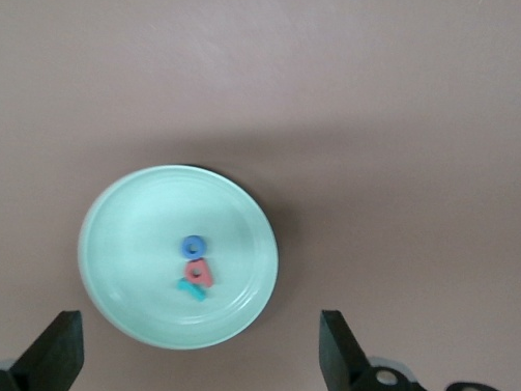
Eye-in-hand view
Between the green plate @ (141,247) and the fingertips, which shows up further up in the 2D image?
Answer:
The green plate @ (141,247).
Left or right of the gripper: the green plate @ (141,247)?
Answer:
Left.
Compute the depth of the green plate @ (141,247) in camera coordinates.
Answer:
Around 425 millimetres.
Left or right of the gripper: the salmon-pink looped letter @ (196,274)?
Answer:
Left.
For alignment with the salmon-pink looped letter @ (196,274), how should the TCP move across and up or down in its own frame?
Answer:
Left: 24 millimetres, down: 74 millimetres.
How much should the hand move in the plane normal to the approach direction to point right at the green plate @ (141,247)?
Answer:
Left: 82 millimetres, down: 45 millimetres.
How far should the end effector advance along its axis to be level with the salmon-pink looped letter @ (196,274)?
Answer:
Around 258 millimetres.
